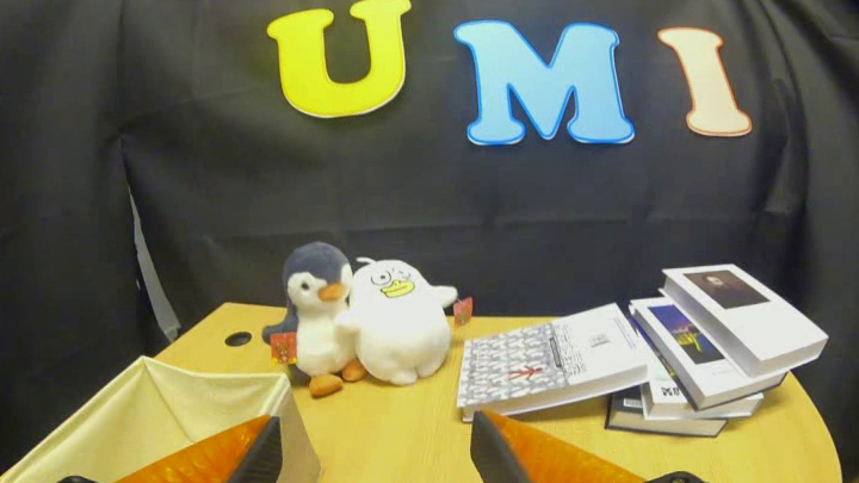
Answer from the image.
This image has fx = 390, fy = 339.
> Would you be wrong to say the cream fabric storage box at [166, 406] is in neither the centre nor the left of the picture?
yes
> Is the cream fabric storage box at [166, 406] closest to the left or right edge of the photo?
left
